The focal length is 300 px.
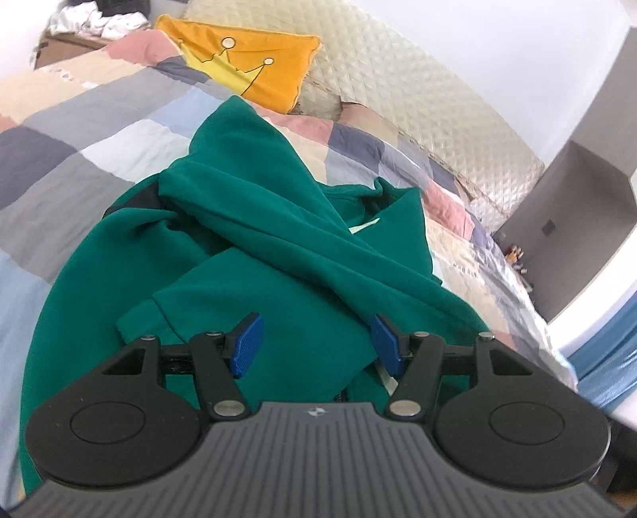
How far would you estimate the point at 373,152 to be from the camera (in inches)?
33.49

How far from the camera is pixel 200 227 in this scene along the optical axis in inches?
10.84

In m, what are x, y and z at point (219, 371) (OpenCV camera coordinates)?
(-0.029, 0.034, 0.076)

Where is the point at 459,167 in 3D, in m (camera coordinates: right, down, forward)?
(0.614, -0.371, 1.193)

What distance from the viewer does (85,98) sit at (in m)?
0.377

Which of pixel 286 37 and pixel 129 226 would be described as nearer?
pixel 129 226

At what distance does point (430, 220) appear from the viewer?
0.904 metres

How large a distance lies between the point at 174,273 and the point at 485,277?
0.889 m

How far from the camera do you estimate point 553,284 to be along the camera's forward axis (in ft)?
4.205

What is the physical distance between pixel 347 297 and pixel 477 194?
1.267 m

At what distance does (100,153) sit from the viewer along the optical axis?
12.56 inches

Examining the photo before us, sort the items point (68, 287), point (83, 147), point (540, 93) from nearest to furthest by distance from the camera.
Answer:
point (68, 287) → point (83, 147) → point (540, 93)

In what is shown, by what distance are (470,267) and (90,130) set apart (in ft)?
3.201

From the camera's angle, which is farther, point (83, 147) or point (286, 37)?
point (286, 37)

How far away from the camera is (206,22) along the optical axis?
2.813 ft

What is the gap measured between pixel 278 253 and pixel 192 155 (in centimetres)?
19.1

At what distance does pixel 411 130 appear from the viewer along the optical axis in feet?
3.678
